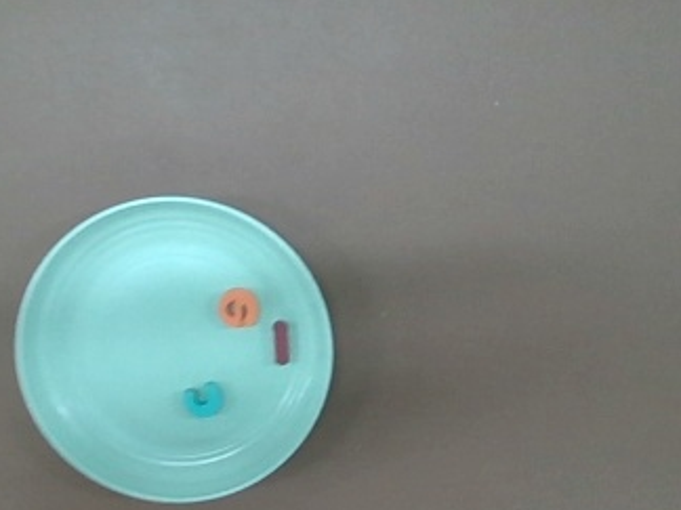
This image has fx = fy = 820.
Q: Compared to 10 cm, is the green plate wider?
A. Yes
B. No
A: A. Yes
